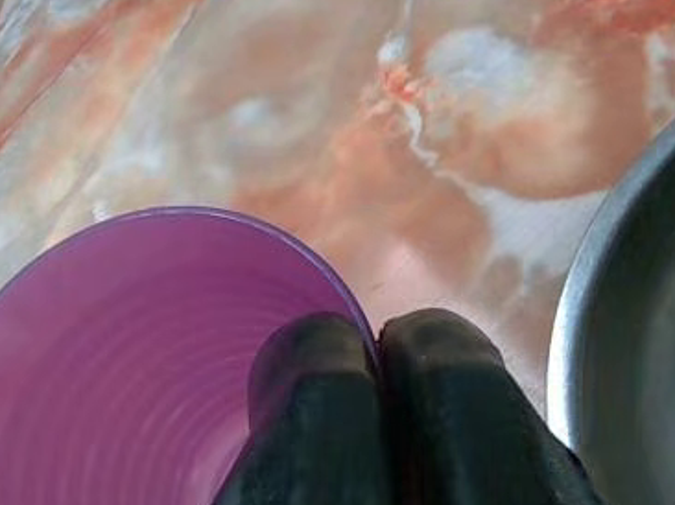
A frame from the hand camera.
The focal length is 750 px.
At what distance from the camera does the spot at pixel (x=238, y=483) appear (m)? Number only. Answer: 0.064
Check whether the camera can see a shiny steel plate. Return a boolean. Answer: True
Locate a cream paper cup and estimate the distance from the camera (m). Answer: Cream paper cup not visible
